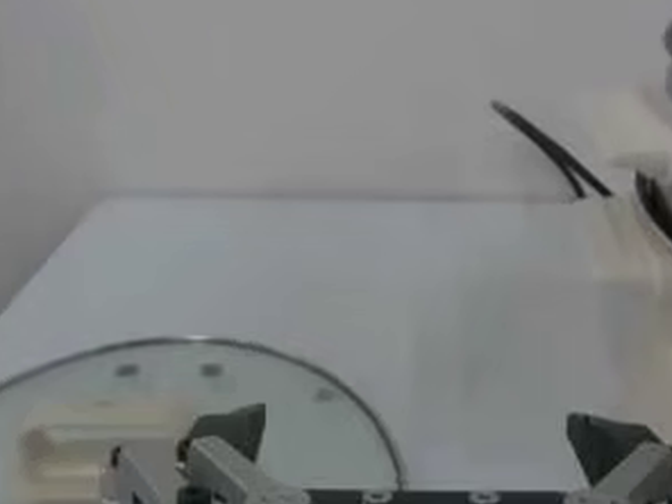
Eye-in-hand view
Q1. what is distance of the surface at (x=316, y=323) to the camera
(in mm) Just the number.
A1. 544

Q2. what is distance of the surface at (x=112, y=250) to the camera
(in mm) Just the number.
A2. 646

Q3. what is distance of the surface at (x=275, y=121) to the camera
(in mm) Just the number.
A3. 685

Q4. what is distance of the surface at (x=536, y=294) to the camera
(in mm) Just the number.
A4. 571

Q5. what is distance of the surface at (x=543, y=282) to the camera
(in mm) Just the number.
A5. 584

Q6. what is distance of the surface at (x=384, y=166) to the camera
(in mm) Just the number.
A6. 699

